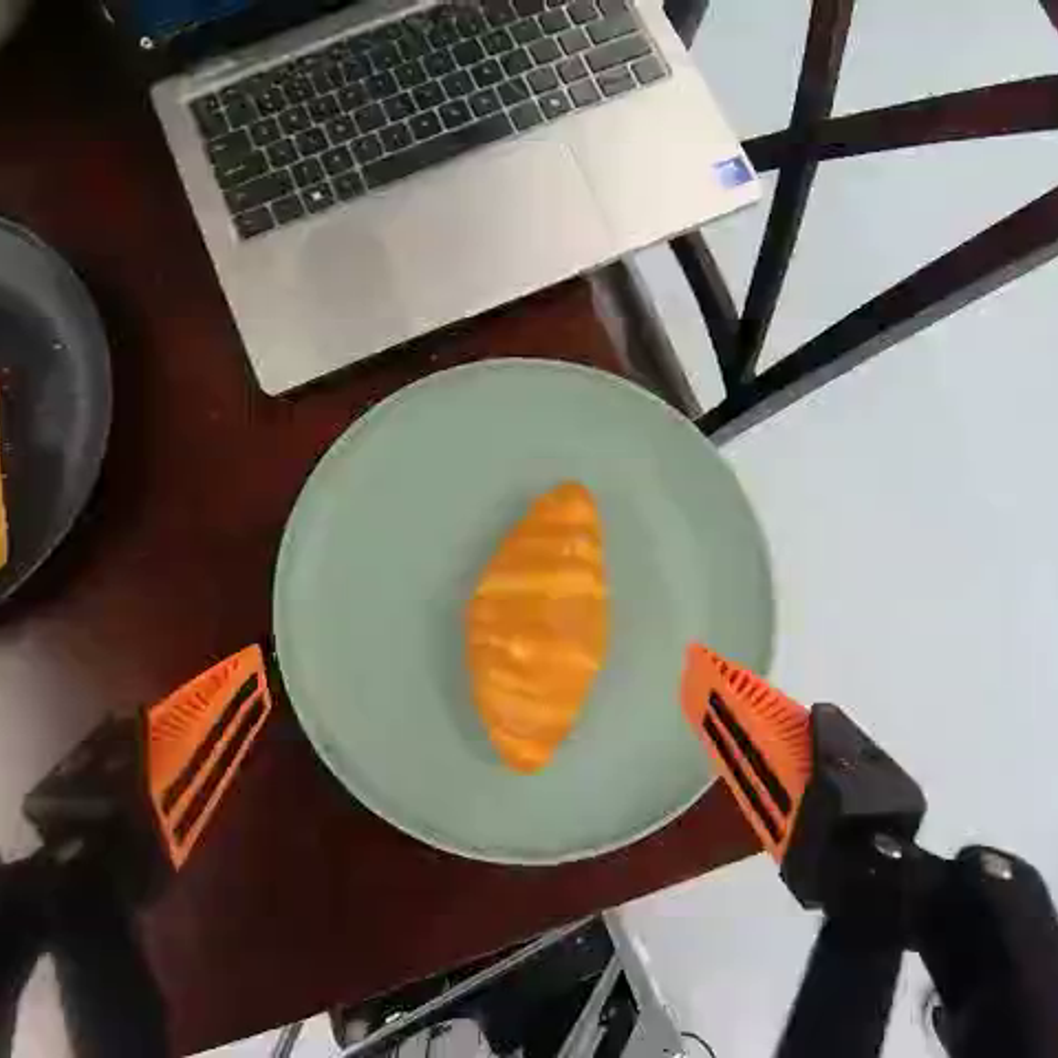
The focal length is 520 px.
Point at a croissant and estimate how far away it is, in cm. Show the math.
Pixel: (541, 629)
Edges: (537, 497), (537, 768)
Apparent span = 768 − 497 = 271 px
Physical span ≈ 13.1 cm
Distance = focal length × physical span / apparent span = 520 × 13.1 / 271 = 25.1 cm
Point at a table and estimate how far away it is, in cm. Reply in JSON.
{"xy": [287, 929], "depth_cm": 26.3}
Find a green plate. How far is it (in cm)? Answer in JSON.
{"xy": [375, 488], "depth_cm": 27.8}
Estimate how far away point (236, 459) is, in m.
0.293
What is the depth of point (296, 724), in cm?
27.5
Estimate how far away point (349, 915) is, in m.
0.264
